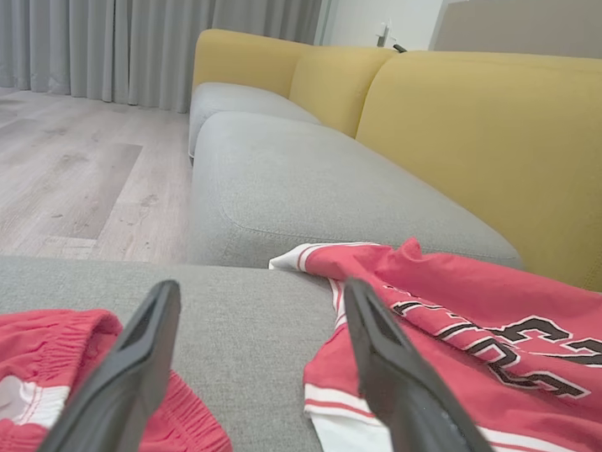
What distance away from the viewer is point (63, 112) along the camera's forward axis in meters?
2.555

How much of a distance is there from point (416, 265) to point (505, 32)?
135.2 cm

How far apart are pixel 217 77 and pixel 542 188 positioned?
2.396 m

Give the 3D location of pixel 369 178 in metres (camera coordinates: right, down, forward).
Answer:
(0.140, -0.098, 0.883)

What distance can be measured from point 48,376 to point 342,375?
0.156 meters

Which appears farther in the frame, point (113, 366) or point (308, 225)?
point (308, 225)

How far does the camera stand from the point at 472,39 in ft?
5.193

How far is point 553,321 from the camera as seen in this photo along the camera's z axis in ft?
1.191

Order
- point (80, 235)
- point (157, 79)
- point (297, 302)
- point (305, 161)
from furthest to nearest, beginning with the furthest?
point (157, 79) > point (80, 235) > point (305, 161) > point (297, 302)

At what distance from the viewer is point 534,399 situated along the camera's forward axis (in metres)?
0.266

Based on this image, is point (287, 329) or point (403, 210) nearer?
point (287, 329)

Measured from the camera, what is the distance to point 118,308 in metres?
0.286

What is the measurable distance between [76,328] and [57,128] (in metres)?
2.422

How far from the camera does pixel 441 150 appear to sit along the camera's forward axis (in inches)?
43.59

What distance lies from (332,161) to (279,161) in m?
0.145

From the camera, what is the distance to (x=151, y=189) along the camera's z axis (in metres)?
1.581

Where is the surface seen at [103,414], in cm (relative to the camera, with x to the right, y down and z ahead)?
(-3.1, 3.0, 6.1)

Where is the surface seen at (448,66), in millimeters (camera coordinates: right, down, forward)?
(393, -424, 1175)

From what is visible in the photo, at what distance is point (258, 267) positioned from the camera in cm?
59.5

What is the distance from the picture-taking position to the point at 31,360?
0.545 ft

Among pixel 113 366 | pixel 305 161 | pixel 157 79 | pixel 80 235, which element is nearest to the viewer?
pixel 113 366

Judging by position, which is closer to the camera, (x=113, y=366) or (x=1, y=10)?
(x=113, y=366)

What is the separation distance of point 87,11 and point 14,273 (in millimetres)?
3402
